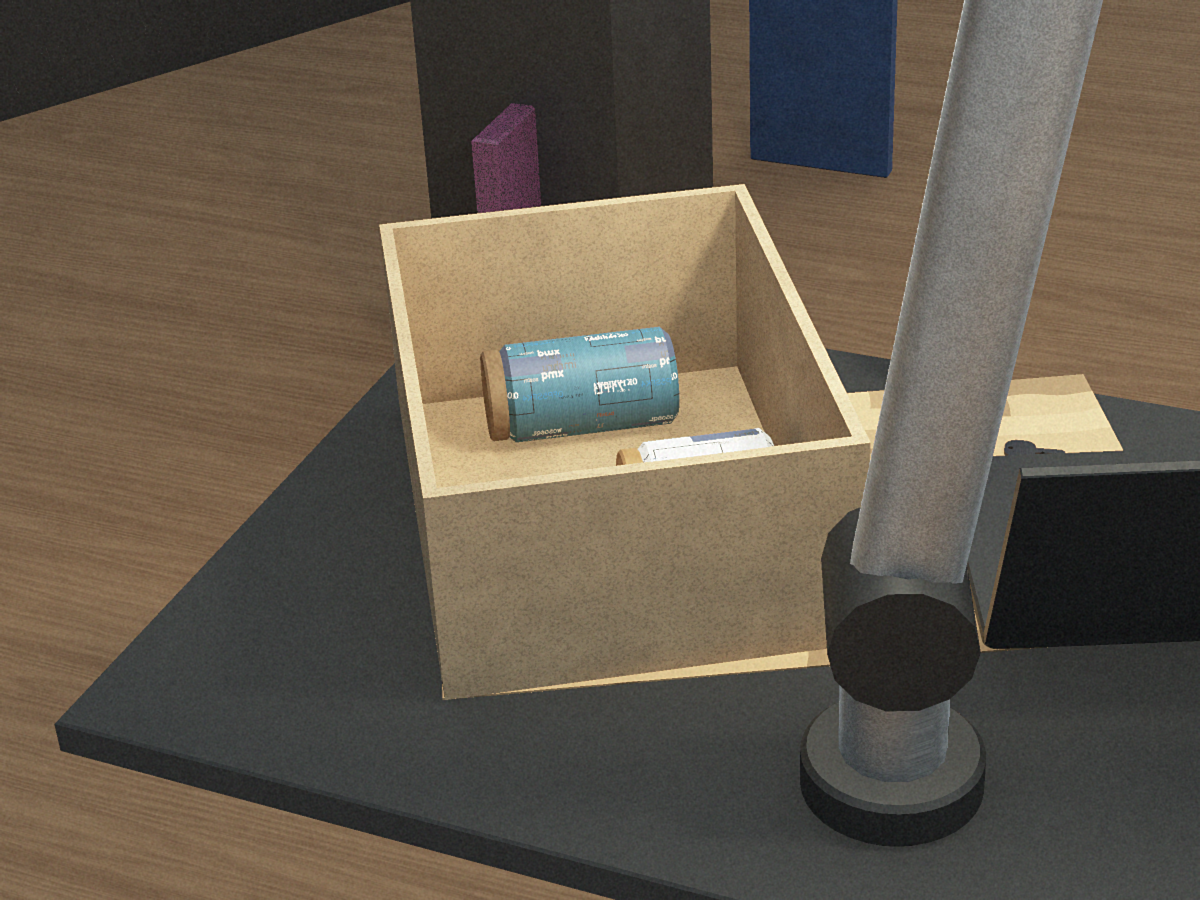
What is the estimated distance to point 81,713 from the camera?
5.002 ft

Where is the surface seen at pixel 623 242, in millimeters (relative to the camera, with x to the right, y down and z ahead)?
(19, -170, 1789)

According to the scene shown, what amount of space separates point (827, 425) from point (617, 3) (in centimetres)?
146.7

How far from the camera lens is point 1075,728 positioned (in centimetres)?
146.5

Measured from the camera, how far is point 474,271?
1782mm

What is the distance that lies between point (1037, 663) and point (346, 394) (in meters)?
2.00

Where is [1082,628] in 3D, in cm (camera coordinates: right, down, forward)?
(33.5, 12.4, 151.6)

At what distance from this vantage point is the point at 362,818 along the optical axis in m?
1.44

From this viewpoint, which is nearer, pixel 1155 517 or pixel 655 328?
pixel 1155 517

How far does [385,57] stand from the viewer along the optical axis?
4501mm

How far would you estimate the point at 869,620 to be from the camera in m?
1.29

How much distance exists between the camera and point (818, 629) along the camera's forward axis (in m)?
1.53

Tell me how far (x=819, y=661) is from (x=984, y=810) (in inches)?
7.15

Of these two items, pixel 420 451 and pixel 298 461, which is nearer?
pixel 420 451

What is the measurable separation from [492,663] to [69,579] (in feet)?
5.37

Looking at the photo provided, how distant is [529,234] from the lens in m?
1.77

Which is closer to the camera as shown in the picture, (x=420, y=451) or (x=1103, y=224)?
(x=420, y=451)
